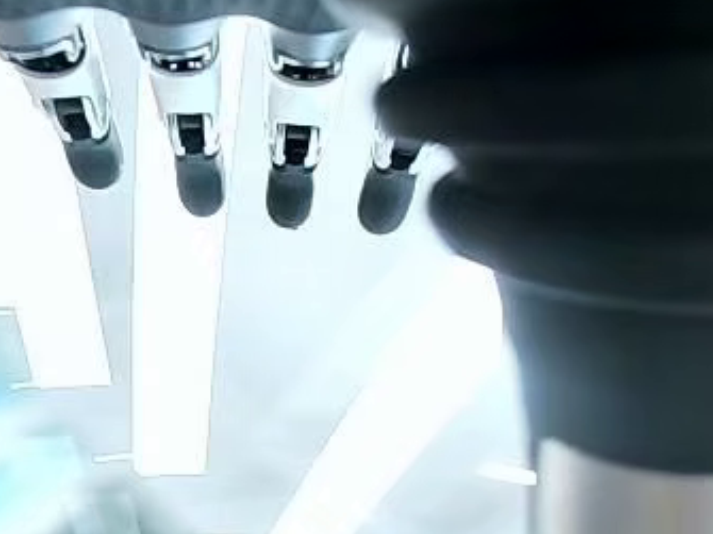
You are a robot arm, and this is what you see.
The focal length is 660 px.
Which is at a greater distance from the camera, pixel column 305, row 9 or pixel column 558, row 279? Pixel column 305, row 9, I'd say.
Give an estimate of the distance between pixel column 522, row 366 and pixel column 558, row 279. 1.5 cm or so.
Camera distance of pixel column 643, row 386? Pixel column 643, row 386 sits about 6.6 cm away.
Give me the depth of pixel column 282, row 73. Around 14.3 cm.
